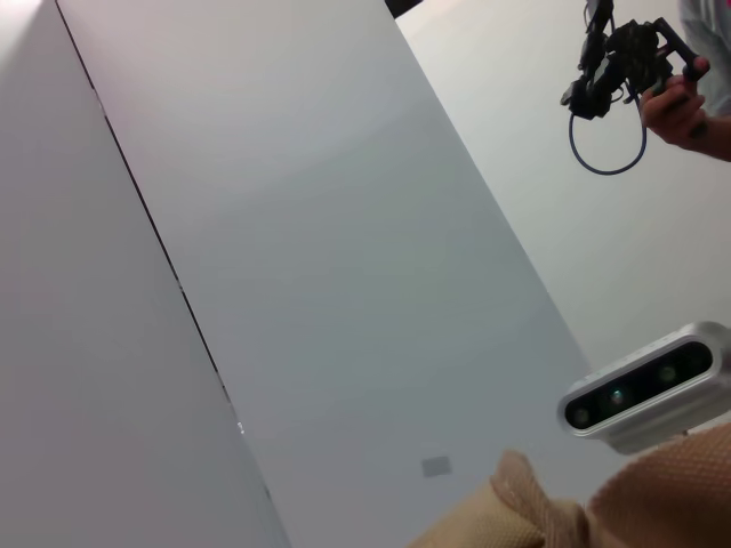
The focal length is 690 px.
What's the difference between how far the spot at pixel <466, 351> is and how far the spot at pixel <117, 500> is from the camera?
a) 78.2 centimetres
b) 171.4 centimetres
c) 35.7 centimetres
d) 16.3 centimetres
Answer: d
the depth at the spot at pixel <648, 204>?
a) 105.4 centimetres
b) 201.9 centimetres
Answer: b
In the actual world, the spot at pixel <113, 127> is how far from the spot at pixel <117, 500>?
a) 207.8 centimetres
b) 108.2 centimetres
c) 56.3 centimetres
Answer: c
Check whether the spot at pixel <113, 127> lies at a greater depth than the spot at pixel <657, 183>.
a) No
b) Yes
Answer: a
